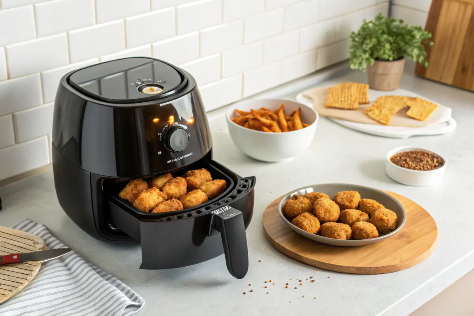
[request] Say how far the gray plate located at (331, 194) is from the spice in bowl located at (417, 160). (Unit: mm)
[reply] around 222 mm
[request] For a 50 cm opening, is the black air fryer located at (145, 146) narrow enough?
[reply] yes
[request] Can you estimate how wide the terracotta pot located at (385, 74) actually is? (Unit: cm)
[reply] around 8.9 cm
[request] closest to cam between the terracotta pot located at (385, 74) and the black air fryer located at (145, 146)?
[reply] the black air fryer
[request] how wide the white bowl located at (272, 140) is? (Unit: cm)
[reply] around 16.2 cm
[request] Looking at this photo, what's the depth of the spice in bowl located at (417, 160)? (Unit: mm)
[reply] around 1614 mm
